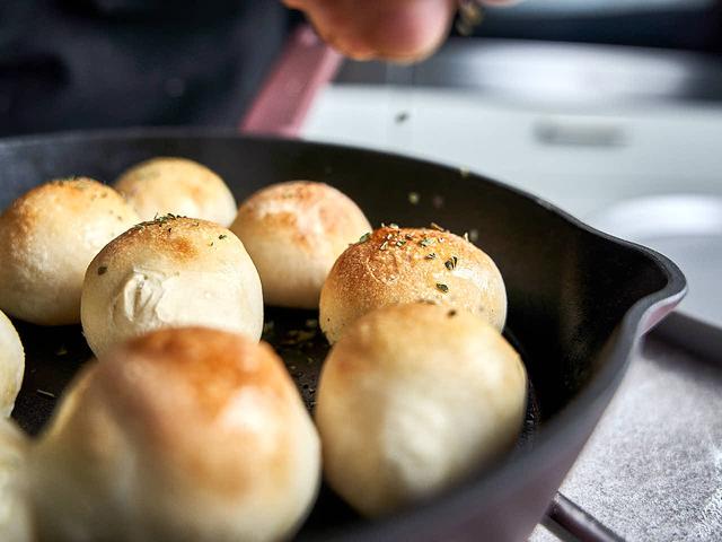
Prompt: What depth would a depth sensor at the camera report for the bread roll @ (x=415, y=403) (centimeters)? Round it. Write numbers in words.
Response: Twenty-seven centimetres

Prompt: What depth would a depth sensor at the camera report for the skillet handle @ (x=292, y=86) (centimeters)? Round it. Write numbers in words.
Response: Fifty-six centimetres

Prompt: would the bread roll @ (x=415, y=403) be more than 9.3 centimetres across
True or false?
Response: False

